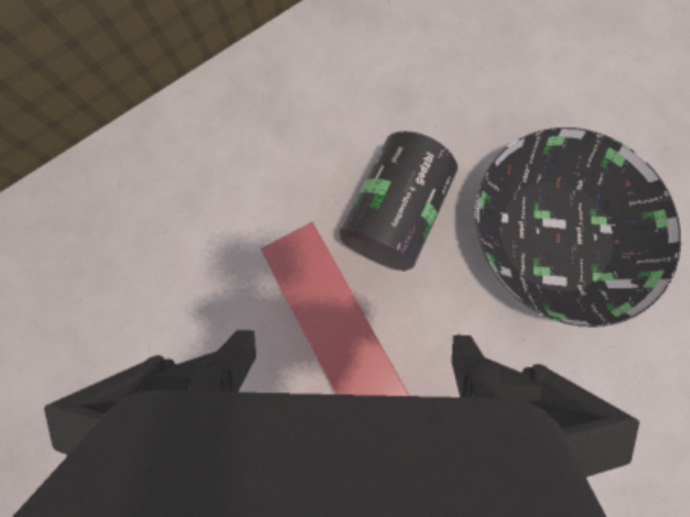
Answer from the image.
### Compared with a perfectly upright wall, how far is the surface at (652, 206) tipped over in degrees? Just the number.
34

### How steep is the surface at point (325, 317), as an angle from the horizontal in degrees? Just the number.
0

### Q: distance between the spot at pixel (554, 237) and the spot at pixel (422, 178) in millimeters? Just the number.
158

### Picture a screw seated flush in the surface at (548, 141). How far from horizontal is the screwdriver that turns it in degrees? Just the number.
31

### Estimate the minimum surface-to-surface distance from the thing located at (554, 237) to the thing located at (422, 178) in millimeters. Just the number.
25

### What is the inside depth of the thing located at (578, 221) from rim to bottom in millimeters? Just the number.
47

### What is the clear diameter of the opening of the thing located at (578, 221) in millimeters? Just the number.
183

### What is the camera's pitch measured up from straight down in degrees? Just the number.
12

